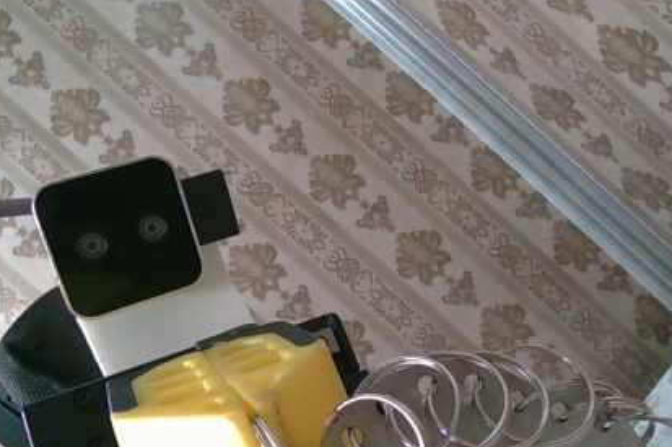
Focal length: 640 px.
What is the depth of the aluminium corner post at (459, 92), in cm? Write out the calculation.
Physical span ≈ 5.0 cm
Opposite edges: (446, 107), (476, 74)
Span in the image = √((476 - 446)² + (107 - 74)²) = 45 px
Distance from the camera = focal length · physical span / span in the image = 640 · 5.0 / 45 = 71.1 cm
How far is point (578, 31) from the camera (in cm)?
56.6
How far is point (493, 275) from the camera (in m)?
0.765
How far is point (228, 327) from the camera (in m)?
0.202
